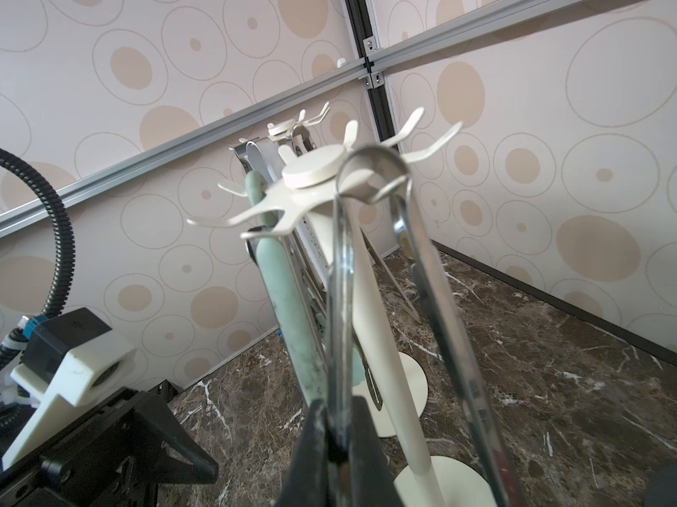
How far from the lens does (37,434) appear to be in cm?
17.3

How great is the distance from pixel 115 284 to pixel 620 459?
32.09 inches

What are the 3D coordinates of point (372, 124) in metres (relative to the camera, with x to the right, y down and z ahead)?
(0.083, -0.299, 0.700)

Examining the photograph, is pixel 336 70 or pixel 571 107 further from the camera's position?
pixel 336 70

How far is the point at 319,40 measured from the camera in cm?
58.8

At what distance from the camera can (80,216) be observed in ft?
1.674

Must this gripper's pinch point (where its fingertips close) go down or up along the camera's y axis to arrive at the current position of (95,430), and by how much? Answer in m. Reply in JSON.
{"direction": "down", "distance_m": 0.065}

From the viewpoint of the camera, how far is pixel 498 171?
0.510 meters

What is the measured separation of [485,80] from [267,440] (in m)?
0.649

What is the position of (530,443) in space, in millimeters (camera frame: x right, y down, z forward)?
(238, 220, 353)

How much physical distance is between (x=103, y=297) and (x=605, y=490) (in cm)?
81.1

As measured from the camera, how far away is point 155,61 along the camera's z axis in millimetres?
485

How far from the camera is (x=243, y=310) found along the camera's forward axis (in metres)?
0.710

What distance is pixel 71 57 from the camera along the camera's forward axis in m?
0.440

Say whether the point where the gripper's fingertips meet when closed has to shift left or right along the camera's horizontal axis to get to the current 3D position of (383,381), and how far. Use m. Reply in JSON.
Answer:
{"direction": "right", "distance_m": 0.026}

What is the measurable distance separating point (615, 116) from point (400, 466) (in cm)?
48.7

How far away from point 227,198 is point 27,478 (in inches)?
19.89

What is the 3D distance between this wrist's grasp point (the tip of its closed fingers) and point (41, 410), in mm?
192

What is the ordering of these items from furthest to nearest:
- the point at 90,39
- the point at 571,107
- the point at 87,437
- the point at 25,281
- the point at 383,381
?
the point at 25,281 > the point at 90,39 > the point at 571,107 > the point at 87,437 > the point at 383,381

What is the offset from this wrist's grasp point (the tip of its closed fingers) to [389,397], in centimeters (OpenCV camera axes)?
(3.1, 3.3, 8.0)

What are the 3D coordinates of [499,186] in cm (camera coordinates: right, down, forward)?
(29.6, -11.6, 52.2)

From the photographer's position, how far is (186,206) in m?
0.580

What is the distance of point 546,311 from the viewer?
483mm

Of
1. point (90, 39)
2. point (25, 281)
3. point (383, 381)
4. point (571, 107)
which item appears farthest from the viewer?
point (25, 281)

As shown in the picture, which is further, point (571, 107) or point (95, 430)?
point (571, 107)

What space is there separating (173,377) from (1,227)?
0.419m

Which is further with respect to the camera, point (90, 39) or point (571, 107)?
point (90, 39)
